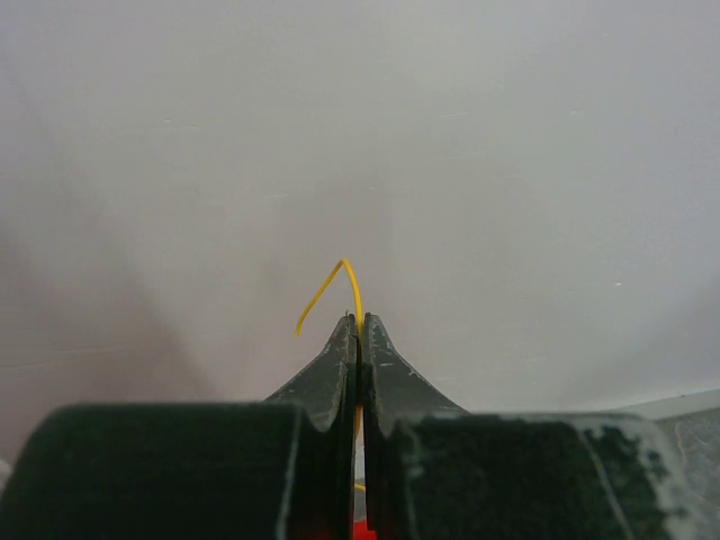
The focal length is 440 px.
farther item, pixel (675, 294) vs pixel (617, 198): Pixel (675, 294)
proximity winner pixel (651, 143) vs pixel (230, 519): Pixel (230, 519)
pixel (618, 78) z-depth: 23.5 cm
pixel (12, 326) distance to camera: 26.2 cm
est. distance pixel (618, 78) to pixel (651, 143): 5.8 cm
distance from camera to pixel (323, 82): 20.7 cm
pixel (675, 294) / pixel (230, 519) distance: 44.8 cm
